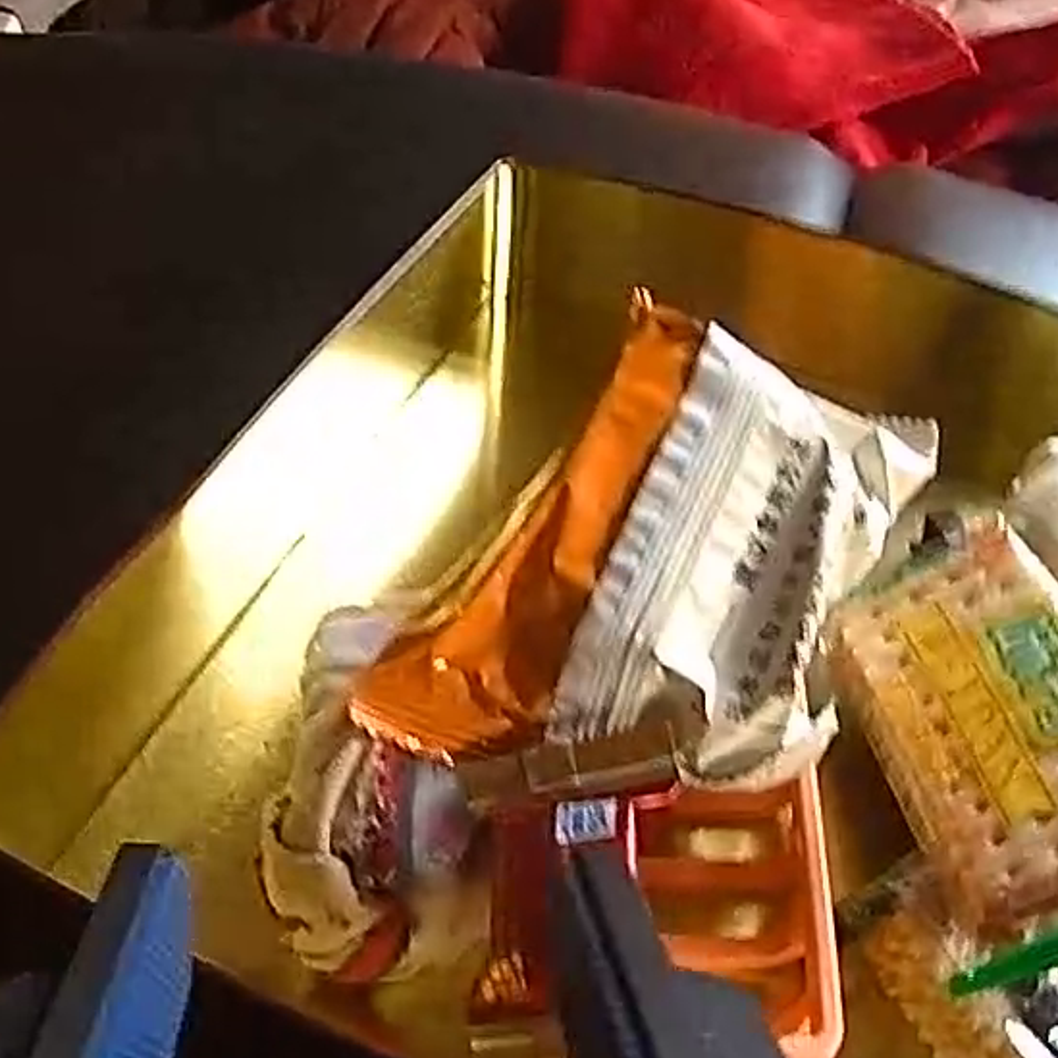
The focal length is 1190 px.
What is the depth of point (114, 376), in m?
0.385
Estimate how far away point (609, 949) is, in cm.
9.6
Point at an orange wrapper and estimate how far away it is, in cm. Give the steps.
Position in the image: (471, 671)
Opposite edges: (414, 752), (691, 367)
Size in the image = √((691 - 414)² + (752 - 367)²) = 474 px
Real size ≈ 8.9 cm
Distance from the camera = focal length × real size / size in the image = 1190 × 8.9 / 474 = 22.3 cm
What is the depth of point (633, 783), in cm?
19.4
